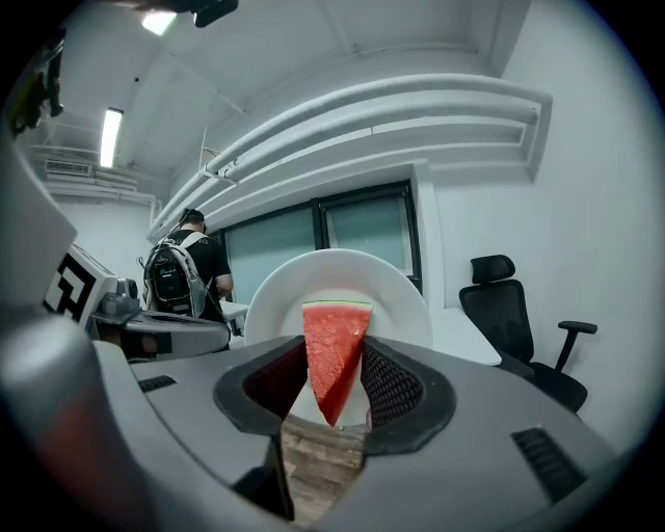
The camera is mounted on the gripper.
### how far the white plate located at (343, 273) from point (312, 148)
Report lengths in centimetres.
133.0cm

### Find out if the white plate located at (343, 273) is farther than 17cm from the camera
No

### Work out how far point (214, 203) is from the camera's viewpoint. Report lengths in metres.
1.633m

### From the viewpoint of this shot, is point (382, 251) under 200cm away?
Yes

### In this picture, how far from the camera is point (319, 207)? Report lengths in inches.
59.6in

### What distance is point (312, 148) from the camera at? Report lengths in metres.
1.076m

